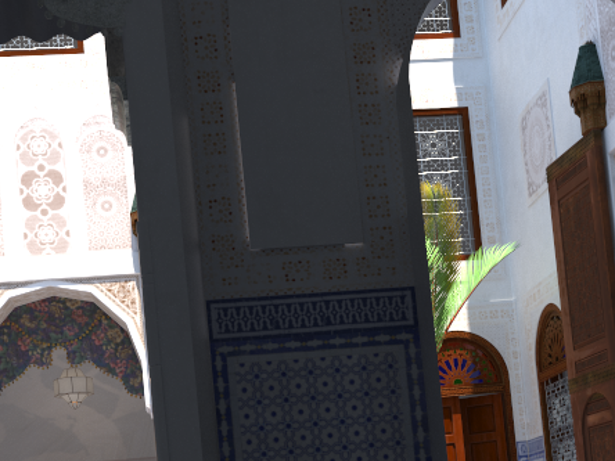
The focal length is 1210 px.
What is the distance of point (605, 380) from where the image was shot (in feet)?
19.4

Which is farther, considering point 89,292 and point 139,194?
point 89,292

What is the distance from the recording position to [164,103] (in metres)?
2.53

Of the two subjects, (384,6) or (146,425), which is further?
(146,425)

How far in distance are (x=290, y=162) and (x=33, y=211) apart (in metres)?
4.91

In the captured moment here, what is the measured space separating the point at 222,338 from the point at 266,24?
722 mm

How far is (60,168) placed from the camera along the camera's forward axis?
24.8 feet

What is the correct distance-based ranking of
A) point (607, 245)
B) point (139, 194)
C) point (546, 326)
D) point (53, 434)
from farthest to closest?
point (53, 434) > point (546, 326) > point (607, 245) > point (139, 194)

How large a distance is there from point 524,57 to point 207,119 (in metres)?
4.82

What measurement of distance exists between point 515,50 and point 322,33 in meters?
4.79

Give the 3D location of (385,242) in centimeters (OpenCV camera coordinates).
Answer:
(18, 3, 280)

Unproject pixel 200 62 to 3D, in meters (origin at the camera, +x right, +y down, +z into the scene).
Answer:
(-0.24, -0.36, 2.86)

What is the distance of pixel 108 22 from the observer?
8.39 feet

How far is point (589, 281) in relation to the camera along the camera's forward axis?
20.0 feet

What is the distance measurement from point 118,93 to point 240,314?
20.8 inches

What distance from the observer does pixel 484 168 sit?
25.8 feet

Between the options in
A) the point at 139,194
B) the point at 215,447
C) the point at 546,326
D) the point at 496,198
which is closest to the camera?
the point at 139,194

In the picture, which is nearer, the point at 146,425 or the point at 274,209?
the point at 274,209

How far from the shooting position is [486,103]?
26.2ft

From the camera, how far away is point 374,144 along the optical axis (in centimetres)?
286

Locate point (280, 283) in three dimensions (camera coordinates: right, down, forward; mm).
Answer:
(-60, 118, 2749)

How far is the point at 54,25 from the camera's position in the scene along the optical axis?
3604mm

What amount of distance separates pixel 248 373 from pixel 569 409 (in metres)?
4.41
